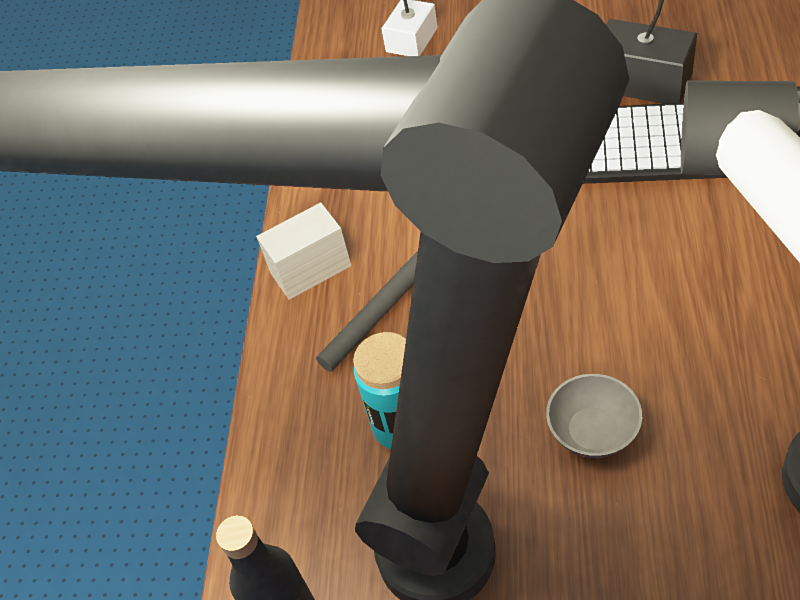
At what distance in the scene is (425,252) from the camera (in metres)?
0.569

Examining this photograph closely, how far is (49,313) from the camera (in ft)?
7.377

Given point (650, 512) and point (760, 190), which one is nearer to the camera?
point (760, 190)

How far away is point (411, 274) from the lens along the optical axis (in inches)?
48.16

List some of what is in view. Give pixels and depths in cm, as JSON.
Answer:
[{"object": "bowl", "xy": [594, 415], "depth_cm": 109.5}]

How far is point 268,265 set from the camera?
126.4cm

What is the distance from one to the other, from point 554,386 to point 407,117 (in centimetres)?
70.6

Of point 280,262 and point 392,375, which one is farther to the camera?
point 280,262

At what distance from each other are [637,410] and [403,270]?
1.085 feet

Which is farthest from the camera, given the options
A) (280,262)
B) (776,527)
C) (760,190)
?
(280,262)

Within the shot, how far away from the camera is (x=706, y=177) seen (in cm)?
127.6

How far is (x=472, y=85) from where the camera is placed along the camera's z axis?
453mm

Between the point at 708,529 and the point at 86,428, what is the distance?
140.4 centimetres

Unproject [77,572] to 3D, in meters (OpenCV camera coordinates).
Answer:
(-0.591, 0.499, 1.860)

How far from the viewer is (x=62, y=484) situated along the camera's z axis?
197.8cm

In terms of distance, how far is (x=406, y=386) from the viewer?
0.707m

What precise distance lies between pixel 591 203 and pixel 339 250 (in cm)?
32.4

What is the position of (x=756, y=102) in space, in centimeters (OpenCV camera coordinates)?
(31.7, -17.6, 90.3)
